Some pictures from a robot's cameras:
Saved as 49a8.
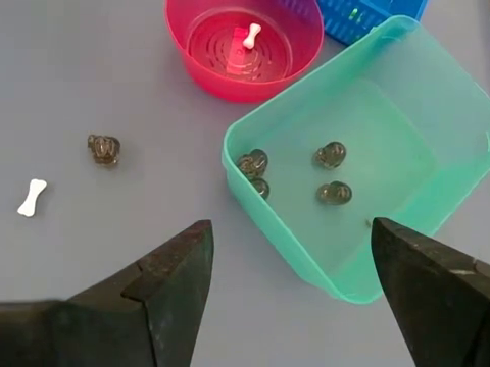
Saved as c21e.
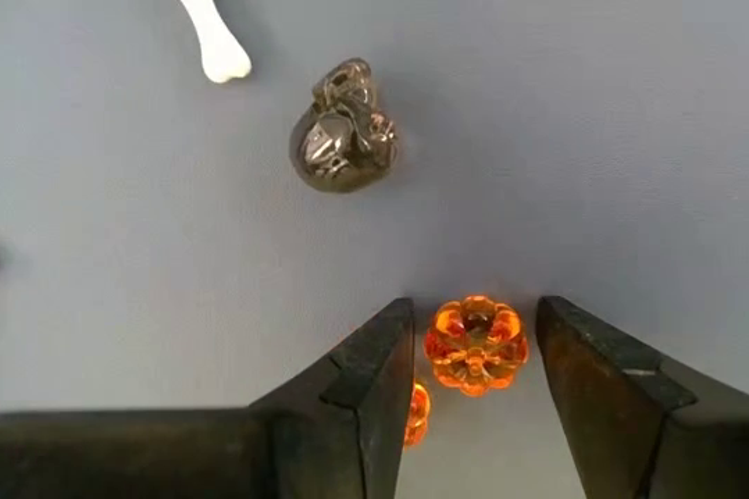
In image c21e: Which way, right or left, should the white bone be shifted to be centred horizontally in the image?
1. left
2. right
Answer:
2.
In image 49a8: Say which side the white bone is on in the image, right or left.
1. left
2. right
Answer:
1.
